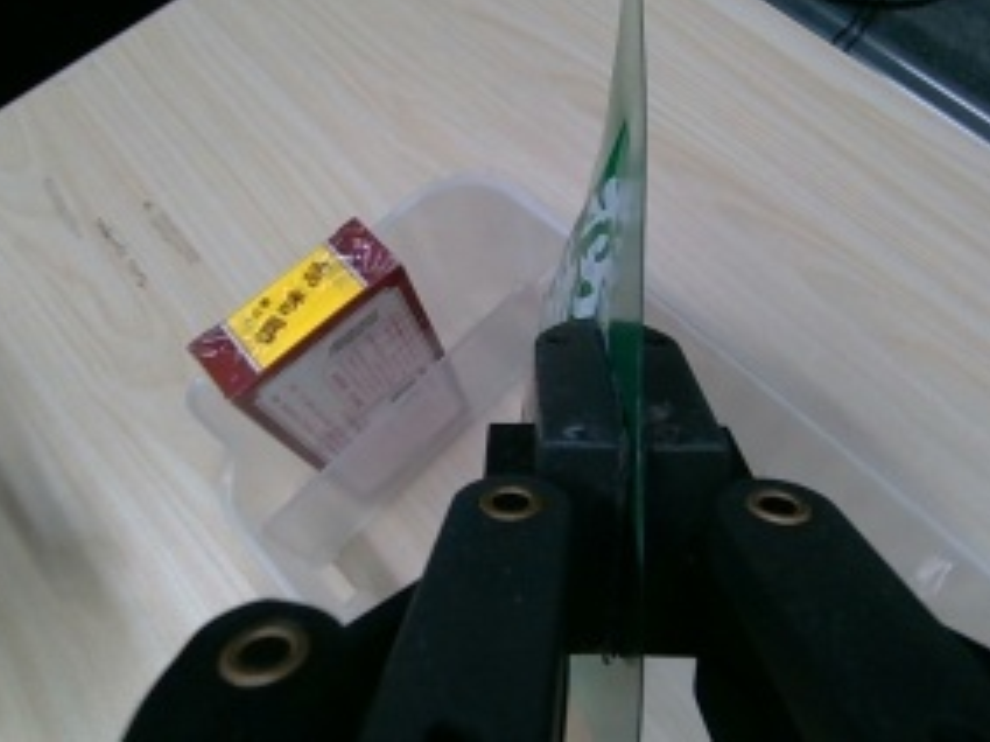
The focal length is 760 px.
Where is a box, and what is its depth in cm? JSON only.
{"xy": [320, 348], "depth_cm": 21.1}
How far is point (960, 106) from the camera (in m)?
1.192
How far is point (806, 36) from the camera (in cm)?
39.3
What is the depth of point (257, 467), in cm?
27.5
